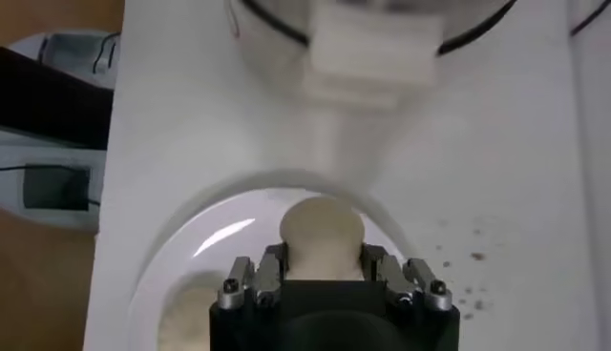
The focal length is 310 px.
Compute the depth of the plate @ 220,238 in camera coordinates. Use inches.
Maybe 13.6 inches.
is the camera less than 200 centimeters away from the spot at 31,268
Yes
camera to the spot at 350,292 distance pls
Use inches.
6.0 inches from the camera.
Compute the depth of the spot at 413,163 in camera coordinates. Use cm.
39.2 centimeters or so.
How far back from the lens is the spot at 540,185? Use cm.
The depth is 40.0 centimeters.
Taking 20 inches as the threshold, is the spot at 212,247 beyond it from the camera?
No
